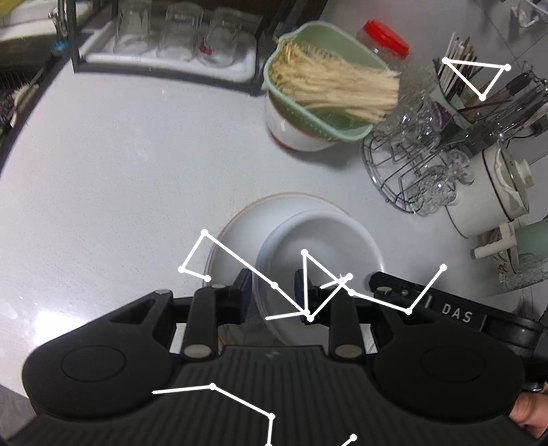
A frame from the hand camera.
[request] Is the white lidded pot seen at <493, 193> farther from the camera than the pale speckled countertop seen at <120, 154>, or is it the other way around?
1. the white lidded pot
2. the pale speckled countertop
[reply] 1.
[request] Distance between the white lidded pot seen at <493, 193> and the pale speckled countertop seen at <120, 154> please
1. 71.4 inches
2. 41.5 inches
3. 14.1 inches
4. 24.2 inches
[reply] 4.
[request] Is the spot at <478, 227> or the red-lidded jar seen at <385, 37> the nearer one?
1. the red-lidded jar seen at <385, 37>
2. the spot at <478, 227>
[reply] 1.
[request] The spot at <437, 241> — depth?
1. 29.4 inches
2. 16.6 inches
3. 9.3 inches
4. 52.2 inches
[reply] 2.
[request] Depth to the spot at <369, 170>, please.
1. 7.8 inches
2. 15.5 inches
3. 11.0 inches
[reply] 2.
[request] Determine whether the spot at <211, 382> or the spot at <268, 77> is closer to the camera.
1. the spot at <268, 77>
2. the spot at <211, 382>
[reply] 2.
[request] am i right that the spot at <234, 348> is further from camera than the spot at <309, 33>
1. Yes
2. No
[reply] 2.
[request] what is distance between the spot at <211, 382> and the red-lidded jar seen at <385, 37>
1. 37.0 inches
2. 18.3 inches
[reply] 2.
